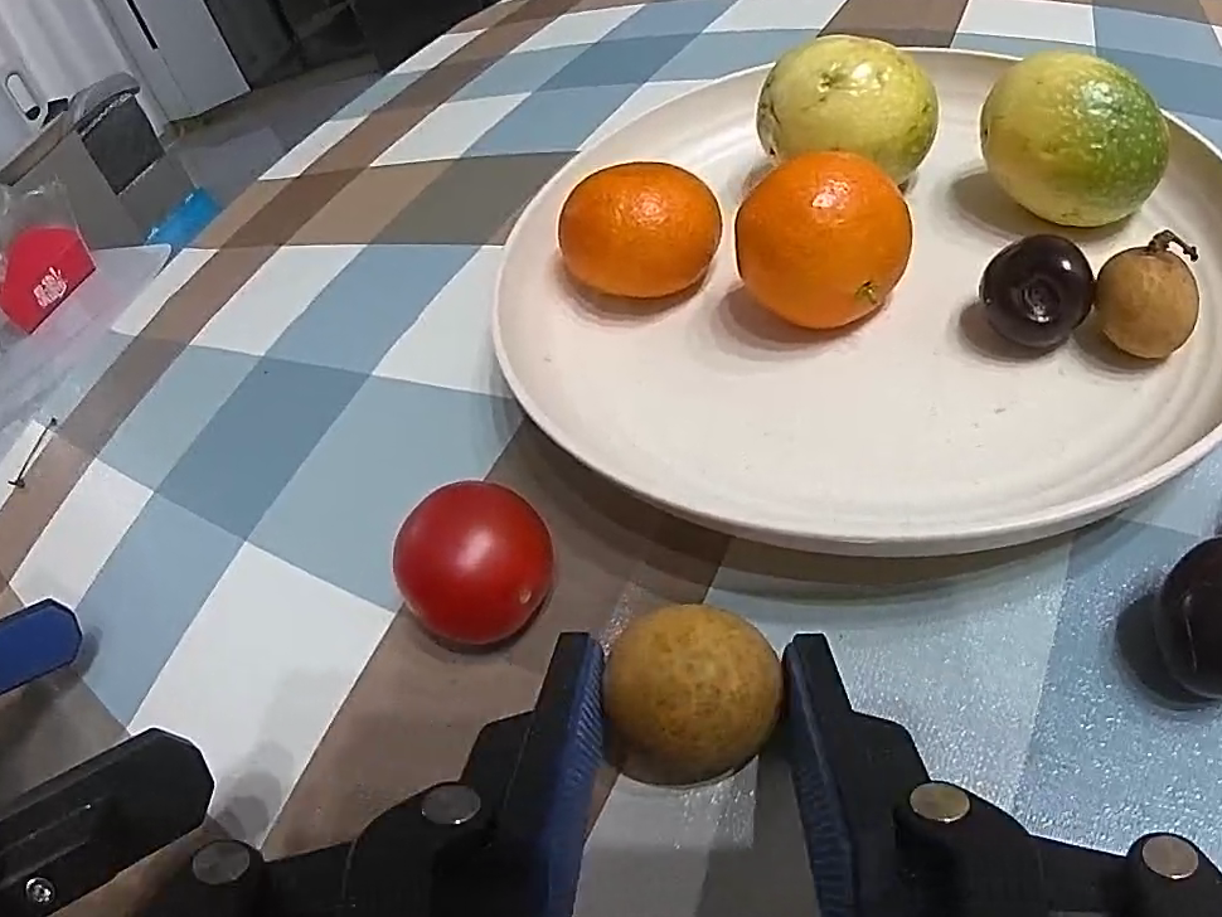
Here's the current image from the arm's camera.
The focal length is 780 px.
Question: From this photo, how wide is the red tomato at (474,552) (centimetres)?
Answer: 3.1

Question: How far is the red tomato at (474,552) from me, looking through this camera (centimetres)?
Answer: 13.7

